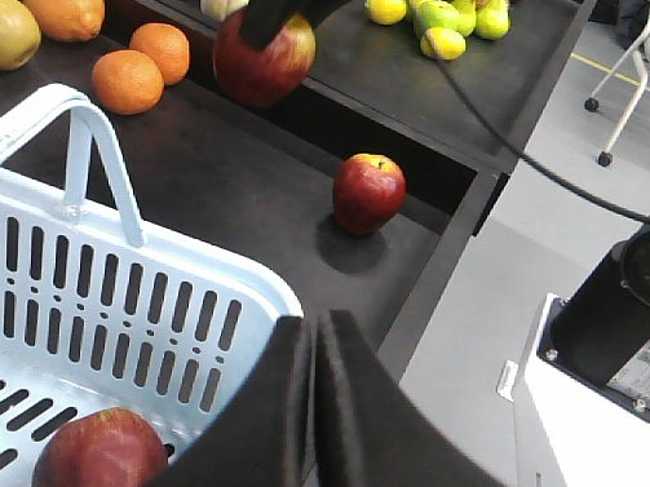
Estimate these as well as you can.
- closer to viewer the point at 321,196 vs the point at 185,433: point at 185,433
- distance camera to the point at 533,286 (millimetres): 1990
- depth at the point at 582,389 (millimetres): 497
